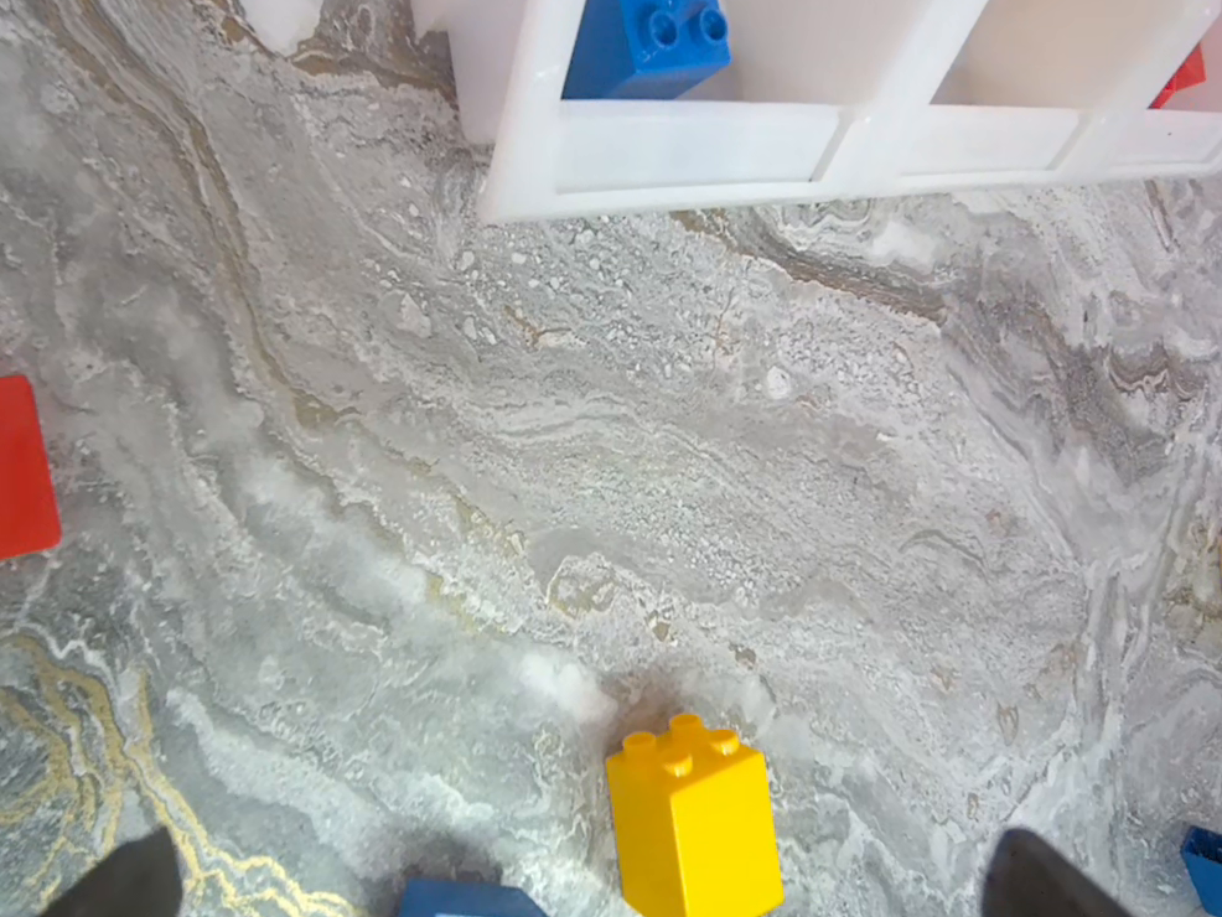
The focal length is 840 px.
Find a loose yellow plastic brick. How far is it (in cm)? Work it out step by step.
Location: (693, 856)
Edge pixels: (615, 845), (774, 823)
Size in the image = √((774 − 615)² + (845 − 823)²) = 161 px
Real size ≈ 4.3 cm
Depth = focal length × real size ÷ size in the image = 840 × 4.3 ÷ 161 = 22.4 cm
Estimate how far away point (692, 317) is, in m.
0.260
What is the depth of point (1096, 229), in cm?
37.7
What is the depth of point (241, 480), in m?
0.193
